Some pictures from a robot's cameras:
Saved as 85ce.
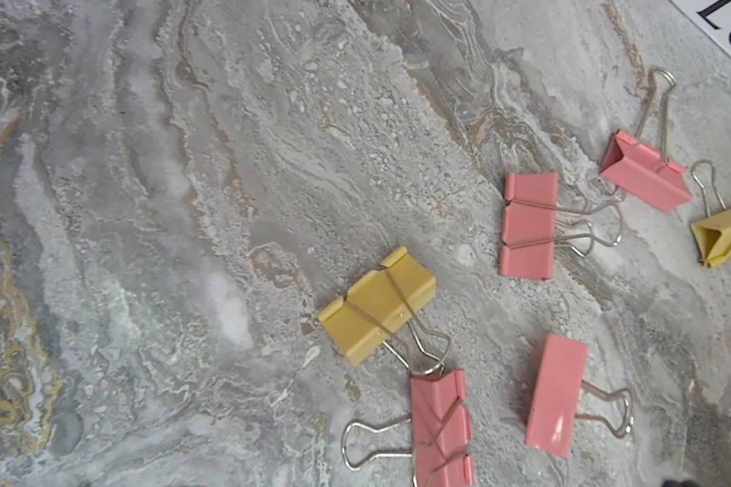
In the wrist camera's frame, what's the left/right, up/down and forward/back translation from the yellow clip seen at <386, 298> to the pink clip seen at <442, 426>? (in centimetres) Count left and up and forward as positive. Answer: -2.5, -5.0, -0.7
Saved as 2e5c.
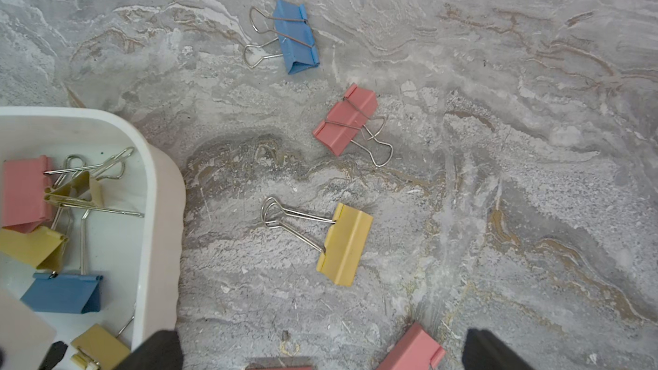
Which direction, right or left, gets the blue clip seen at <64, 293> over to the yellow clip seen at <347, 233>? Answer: right
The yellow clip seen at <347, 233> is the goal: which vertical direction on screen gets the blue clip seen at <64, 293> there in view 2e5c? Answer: up
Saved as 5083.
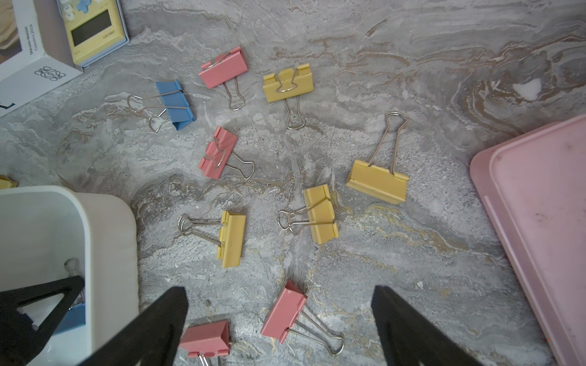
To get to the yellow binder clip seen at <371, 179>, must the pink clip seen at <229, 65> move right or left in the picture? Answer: right
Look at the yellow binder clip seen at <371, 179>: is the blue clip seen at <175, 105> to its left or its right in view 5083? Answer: left
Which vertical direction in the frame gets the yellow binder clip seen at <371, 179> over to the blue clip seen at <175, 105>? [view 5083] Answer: up
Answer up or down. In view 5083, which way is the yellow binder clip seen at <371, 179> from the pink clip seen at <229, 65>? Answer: down
